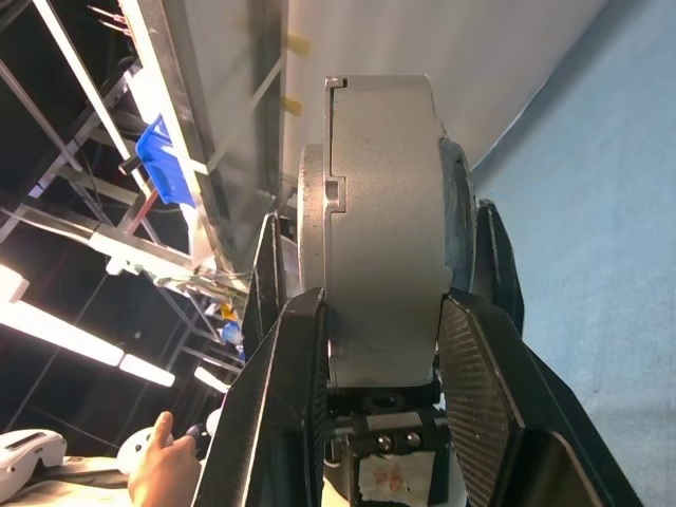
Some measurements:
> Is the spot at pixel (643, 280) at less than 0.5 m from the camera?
Yes.
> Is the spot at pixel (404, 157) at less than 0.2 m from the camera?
Yes.
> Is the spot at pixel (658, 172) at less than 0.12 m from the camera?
No.
